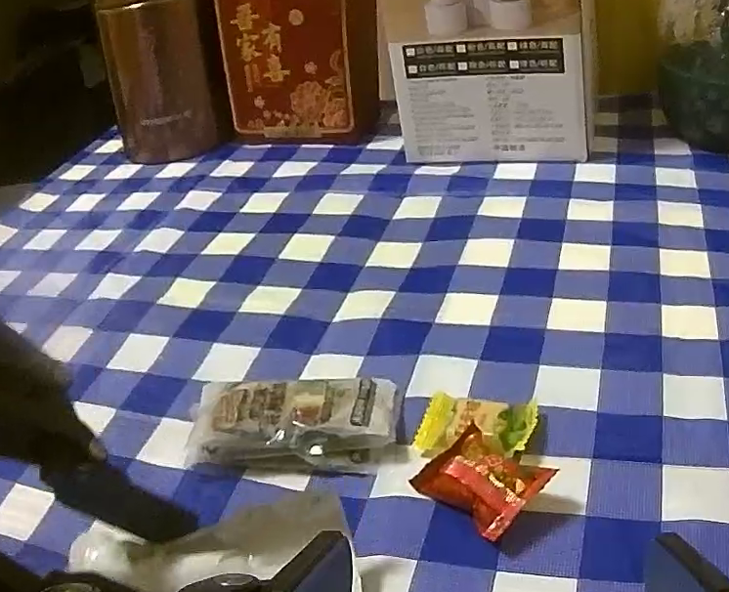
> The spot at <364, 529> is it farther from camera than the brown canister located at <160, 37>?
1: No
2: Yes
1
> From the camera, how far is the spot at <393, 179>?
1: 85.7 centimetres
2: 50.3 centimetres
2
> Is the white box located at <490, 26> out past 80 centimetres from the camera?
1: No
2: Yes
1
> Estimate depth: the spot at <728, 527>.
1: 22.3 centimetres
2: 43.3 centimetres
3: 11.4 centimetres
1
